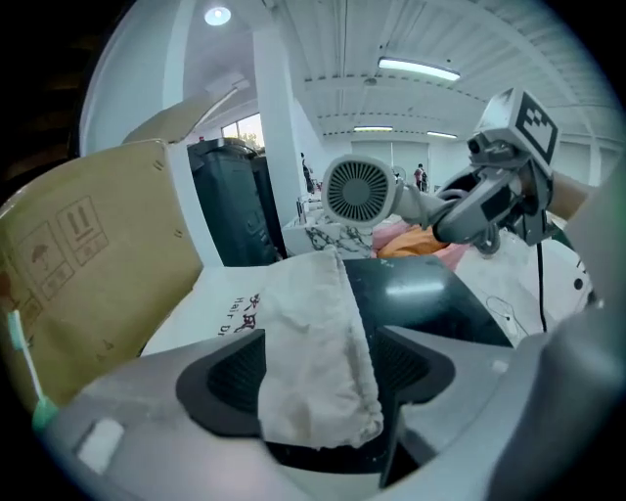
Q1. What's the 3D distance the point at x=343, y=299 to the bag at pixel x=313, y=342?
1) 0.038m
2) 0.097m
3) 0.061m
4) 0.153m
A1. 3)

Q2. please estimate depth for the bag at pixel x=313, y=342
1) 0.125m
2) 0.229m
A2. 1)

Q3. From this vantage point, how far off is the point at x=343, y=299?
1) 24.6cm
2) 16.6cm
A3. 2)

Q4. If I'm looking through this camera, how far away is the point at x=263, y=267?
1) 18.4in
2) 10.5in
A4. 2)

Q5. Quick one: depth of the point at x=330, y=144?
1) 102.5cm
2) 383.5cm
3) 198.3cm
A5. 2)

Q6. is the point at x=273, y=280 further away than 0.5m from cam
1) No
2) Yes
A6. 1)

